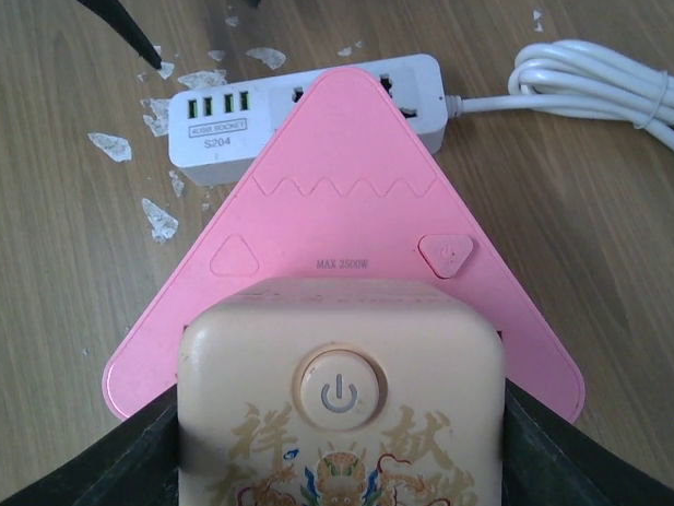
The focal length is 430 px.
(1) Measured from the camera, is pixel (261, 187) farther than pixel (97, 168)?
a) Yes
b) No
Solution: b
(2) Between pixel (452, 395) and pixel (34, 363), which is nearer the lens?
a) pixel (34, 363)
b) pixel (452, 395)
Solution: b
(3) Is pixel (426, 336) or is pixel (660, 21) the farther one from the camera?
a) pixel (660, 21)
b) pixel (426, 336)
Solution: a
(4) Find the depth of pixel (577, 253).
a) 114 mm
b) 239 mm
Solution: b
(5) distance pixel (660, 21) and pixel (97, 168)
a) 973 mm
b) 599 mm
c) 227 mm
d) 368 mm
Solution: d
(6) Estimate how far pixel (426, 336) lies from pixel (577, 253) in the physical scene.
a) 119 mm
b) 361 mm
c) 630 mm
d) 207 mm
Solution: d
